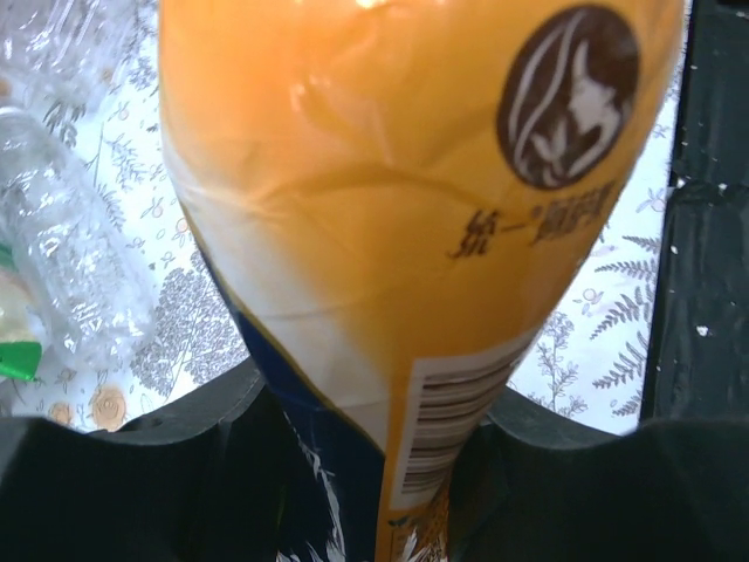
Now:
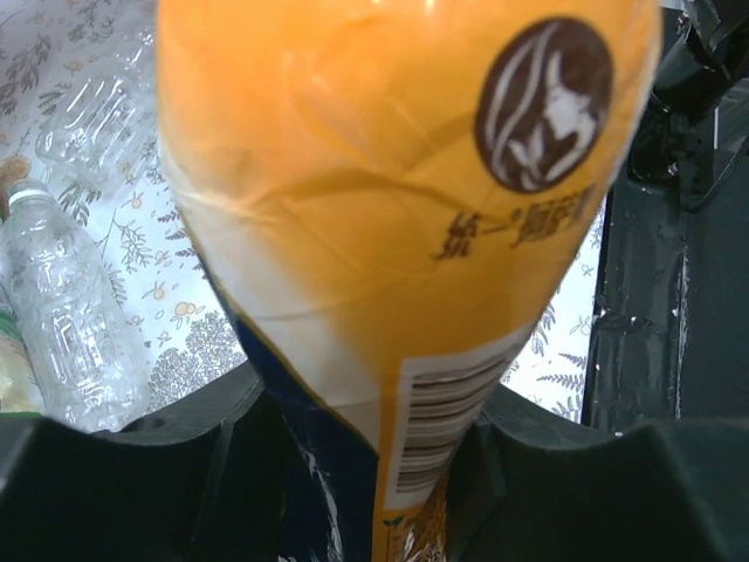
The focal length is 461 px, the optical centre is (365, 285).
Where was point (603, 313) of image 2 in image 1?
[681, 183]
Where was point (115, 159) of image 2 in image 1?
[94, 68]
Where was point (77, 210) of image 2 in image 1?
[64, 130]
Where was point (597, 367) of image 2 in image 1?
[673, 249]
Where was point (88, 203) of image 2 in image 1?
[74, 121]
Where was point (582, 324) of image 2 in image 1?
[653, 199]
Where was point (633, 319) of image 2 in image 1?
[723, 186]
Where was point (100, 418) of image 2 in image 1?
[107, 346]
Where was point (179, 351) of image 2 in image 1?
[185, 271]
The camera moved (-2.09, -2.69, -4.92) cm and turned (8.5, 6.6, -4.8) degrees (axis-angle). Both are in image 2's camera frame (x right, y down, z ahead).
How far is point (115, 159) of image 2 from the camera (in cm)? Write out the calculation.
Same point in image 1: (94, 68)
Lens distortion: small
Without the rotation = (94, 68) rotated by (-8.5, -6.6, 4.8) degrees = (54, 110)
Parallax in x = 54 − 115 = -61 px
Pixels from centre = 54 − 365 = -311 px
Depth = (focal length × move right − pixels from centre × move ahead) ÷ parallax = (461 × (-2.09) − (-311) × (-4.92)) ÷ (-61) = (-963.49 − 1530.12) ÷ (-61) = -2493.61 ÷ (-61) = 40.9 cm
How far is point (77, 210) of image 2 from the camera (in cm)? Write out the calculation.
Same point in image 1: (64, 130)
Lens distortion: small
Without the rotation = (64, 130) rotated by (-8.5, -6.6, 4.8) degrees = (10, 166)
Parallax in x = 10 − 77 = -67 px
Pixels from centre = 10 − 365 = -355 px
Depth = (focal length × move right − pixels from centre × move ahead) ÷ parallax = (461 × (-2.09) − (-355) × (-4.92)) ÷ (-67) = (-963.49 − 1746.6) ÷ (-67) = -2710.09 ÷ (-67) = 40.4 cm
